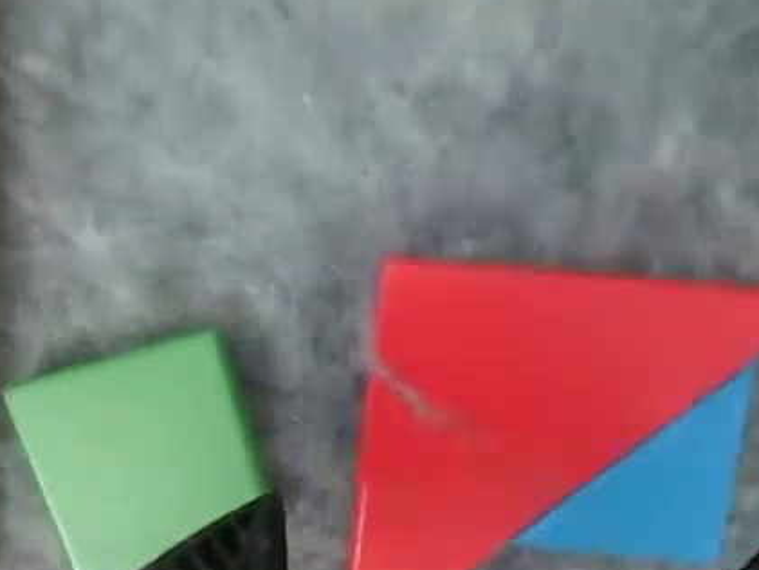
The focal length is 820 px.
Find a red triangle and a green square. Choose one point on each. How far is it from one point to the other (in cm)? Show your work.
Red triangle: at (514, 404), depth ≈ 12.7 cm
Green square: at (134, 453), depth ≈ 13.4 cm
Offset across the image ≈ 6.1 cm
Depth offset = 13.4 - 12.7 = 0.7 cm
Total distance = sqrt(offset across the image^2 + depth offset^2) = sqrt(6.1^2 + 0.7^2) = 6.1 cm
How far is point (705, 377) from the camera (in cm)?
12.4
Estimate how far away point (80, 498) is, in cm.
13.7
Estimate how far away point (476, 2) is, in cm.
12.5
